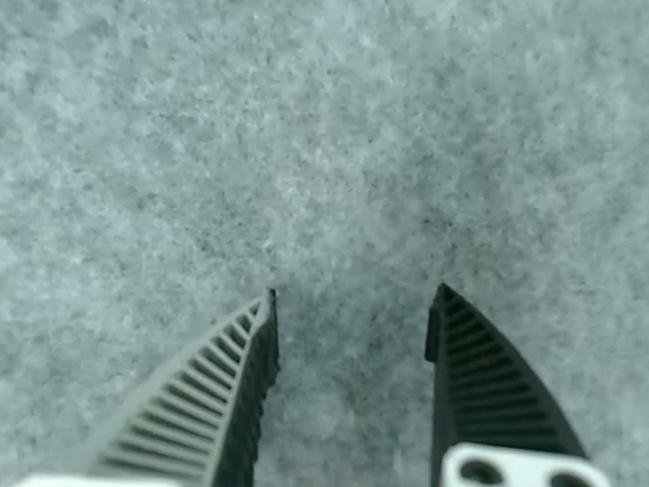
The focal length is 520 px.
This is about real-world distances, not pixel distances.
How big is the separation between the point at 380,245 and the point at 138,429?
76 mm

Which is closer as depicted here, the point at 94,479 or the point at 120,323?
the point at 94,479

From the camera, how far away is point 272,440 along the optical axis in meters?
0.137

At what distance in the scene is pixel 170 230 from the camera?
0.420 feet

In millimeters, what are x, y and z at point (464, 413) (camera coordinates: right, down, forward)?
(24, 29, 89)

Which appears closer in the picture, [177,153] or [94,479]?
[94,479]

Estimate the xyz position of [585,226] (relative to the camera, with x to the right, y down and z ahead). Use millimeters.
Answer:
(76, -5, 152)

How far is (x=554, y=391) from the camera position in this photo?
15.5 cm

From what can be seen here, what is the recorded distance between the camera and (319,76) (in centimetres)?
13.2

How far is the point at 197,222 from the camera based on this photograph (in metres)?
0.129

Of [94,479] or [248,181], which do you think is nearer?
[94,479]

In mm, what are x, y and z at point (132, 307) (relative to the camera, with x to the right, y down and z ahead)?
(-47, 15, 128)

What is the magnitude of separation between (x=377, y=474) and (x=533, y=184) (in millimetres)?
92

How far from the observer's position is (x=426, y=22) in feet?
0.449

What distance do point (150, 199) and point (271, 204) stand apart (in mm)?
29

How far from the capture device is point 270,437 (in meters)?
0.137

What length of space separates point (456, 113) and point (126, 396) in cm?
11.1

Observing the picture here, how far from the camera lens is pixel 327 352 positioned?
0.138m

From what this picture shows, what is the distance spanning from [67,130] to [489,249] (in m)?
0.112

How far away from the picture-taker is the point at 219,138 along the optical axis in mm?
129

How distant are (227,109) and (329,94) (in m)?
0.026
